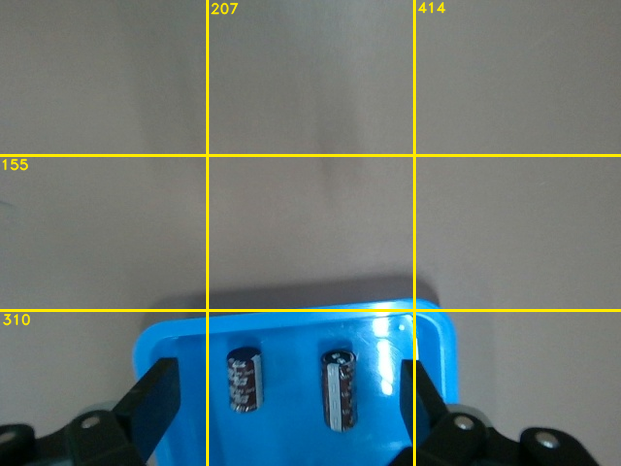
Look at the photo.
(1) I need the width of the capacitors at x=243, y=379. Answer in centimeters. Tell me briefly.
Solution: My estimate is 2.7 cm.
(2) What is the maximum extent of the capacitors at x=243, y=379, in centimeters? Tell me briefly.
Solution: Looks like 5.3 cm.
